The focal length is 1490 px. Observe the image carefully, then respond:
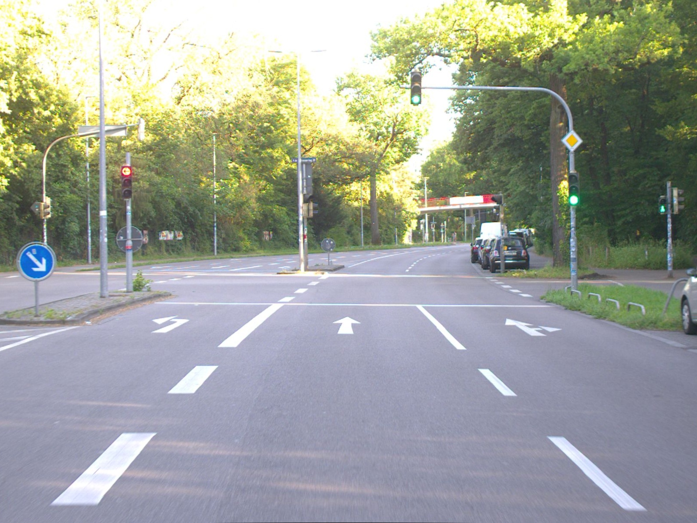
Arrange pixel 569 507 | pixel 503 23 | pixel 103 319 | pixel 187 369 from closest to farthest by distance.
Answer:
1. pixel 569 507
2. pixel 187 369
3. pixel 103 319
4. pixel 503 23

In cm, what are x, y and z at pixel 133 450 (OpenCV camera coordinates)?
(-154, 134, 1066)

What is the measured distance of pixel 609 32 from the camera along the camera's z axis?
5065 cm

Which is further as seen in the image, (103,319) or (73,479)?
(103,319)

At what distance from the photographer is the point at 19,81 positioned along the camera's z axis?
6130cm

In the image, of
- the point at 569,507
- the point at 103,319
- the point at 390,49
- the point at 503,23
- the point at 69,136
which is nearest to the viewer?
the point at 569,507

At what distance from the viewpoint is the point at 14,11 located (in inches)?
2181

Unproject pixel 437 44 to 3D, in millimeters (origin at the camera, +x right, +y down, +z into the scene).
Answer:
(3136, -7608, 52613)

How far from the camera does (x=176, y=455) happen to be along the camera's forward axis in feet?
34.4

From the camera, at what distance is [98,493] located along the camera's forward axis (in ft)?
29.3

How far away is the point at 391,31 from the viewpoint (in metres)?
59.8

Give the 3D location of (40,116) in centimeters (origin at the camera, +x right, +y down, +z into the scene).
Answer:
(-1394, -654, 6741)

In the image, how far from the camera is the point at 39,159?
64895 millimetres

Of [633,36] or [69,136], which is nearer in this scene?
[633,36]

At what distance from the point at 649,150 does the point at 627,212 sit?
13.5 ft

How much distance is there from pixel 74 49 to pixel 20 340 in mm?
49817

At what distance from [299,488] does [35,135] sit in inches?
2287

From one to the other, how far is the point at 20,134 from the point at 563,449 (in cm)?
5678

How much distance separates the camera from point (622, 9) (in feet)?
189

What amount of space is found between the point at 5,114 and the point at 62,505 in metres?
48.4

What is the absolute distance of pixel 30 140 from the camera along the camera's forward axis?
65.4 meters

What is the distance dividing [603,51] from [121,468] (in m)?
42.2

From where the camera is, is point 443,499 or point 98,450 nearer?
point 443,499
